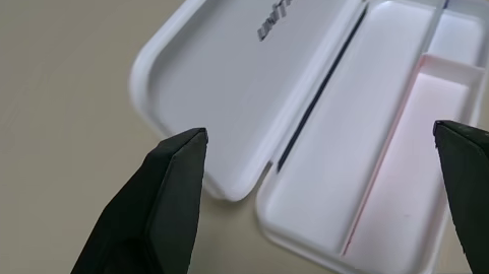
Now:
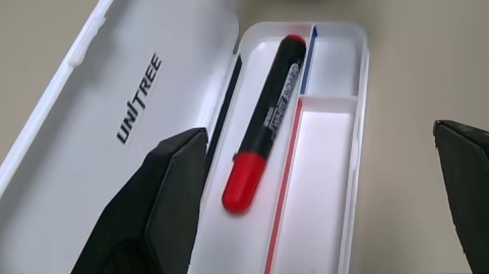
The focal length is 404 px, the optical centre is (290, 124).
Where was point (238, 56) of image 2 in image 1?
[366, 4]
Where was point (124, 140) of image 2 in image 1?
[262, 38]
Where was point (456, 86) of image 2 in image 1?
out of view
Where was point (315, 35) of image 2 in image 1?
[446, 5]
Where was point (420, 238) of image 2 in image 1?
out of view
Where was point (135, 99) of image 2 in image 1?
[280, 5]
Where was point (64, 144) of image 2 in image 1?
[221, 18]
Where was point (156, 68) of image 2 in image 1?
out of view
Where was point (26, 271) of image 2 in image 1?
[167, 120]
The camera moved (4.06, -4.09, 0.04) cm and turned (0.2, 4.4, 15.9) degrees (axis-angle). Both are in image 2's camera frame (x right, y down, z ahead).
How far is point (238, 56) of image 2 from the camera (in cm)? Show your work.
Match in image 1: (366, 4)
Lens distortion: small
Without the rotation = (366, 4) rotated by (-0.2, -4.4, -15.9) degrees = (300, -5)
Shift in x = 300 − 238 = 62 px
Pixels from centre = 300 − 290 = 10 px
Depth = (focal length × move right − pixels from centre × move ahead) / shift = (404 × 4.06 − 10 × 0.04) / 62 = (1640.24 − 0.4) / 62 = 1639.84 / 62 = 26.4 cm
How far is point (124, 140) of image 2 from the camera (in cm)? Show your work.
Match in image 1: (262, 38)
Lens distortion: small
Without the rotation = (262, 38) rotated by (-0.2, -4.4, -15.9) degrees = (208, 54)
Shift in y = 54 − 140 = -86 px
Pixels from centre = 54 − 124 = -70 px
Depth = (focal length × move down − pixels from centre × move ahead) / shift = (404 × (-4.09) − (-70) × 0.04) / (-86) = (-1652.36 − (-2.8)) / (-86) = -1649.56 / (-86) = 19.2 cm
